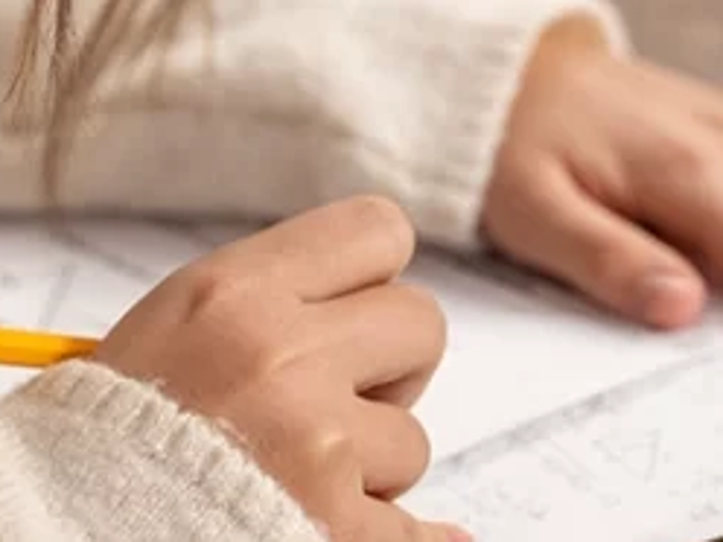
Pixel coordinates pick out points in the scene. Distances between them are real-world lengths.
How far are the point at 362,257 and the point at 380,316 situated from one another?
0.07ft

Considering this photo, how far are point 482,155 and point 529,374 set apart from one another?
90 millimetres

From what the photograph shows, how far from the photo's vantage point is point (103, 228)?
3.13 feet

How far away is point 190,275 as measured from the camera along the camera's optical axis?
0.76 meters

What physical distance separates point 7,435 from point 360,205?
0.45 ft

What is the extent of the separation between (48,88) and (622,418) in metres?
0.23

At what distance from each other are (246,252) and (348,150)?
6.7 inches

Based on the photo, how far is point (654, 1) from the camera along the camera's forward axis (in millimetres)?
1068

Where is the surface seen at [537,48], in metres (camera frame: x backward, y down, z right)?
(-0.96, -0.07, 0.06)

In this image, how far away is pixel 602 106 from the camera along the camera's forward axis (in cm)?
94

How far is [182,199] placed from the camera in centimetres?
95

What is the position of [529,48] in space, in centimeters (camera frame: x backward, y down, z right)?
(-95, -7, 5)

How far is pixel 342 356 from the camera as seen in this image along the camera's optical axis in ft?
2.45

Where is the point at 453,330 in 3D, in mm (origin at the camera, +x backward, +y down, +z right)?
(-884, 17, 27)

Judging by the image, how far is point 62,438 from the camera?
70 cm

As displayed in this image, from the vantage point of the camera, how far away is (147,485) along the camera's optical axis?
695 mm

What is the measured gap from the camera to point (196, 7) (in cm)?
98

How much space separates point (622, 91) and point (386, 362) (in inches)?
8.4
